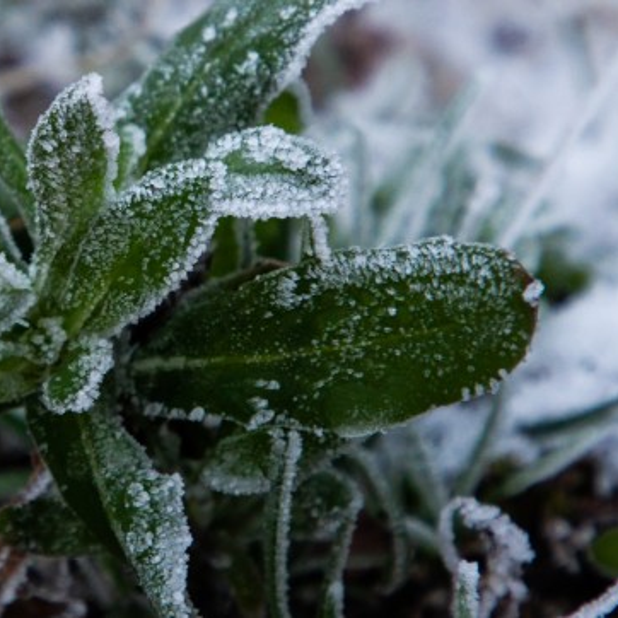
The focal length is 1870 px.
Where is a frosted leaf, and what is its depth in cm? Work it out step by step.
Position in the image: (345, 338)
Endpoints: (130, 373), (533, 308)
Apparent size = sqrt((533 - 130)^2 + (373 - 308)^2) = 408 px
Physical size ≈ 6.8 cm
Distance = focal length * physical size / apparent size = 1870 * 6.8 / 408 = 31.2 cm
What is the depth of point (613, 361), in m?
0.410
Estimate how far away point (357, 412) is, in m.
0.310
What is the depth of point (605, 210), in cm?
46.7
